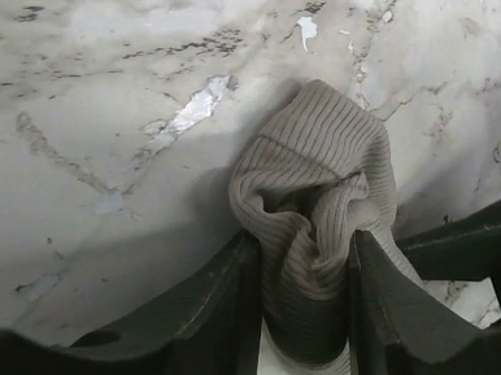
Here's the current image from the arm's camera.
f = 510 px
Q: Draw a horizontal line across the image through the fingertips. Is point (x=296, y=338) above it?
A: no
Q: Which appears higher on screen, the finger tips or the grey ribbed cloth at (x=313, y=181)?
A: the grey ribbed cloth at (x=313, y=181)
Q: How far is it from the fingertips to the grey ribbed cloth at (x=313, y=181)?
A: 0.019 m
